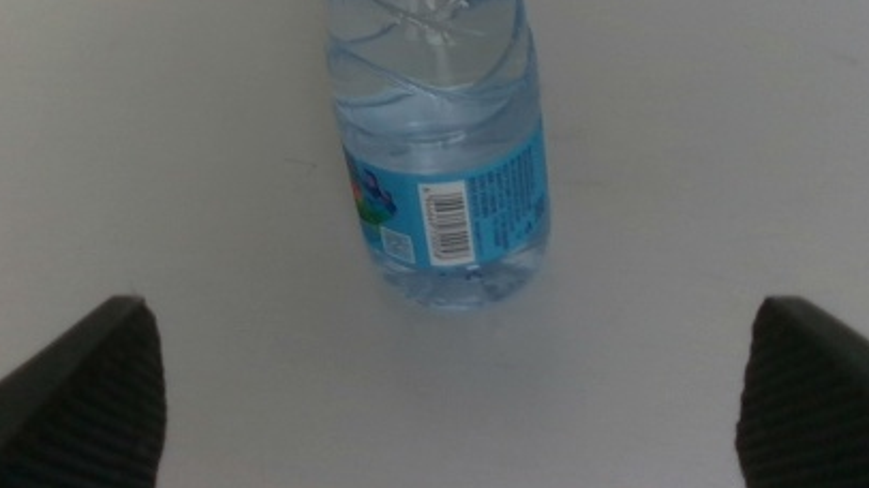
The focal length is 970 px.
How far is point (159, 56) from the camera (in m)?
0.49
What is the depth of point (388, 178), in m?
0.29
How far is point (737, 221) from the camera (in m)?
0.34
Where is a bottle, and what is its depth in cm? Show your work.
Pixel: (431, 39)
Edges: (329, 57), (527, 26)
Apparent size = √((527 - 329)² + (57 - 26)²) = 200 px
Actual size ≈ 5.8 cm
Distance = focal length × actual size / apparent size = 970 × 5.8 / 200 = 28.1 cm
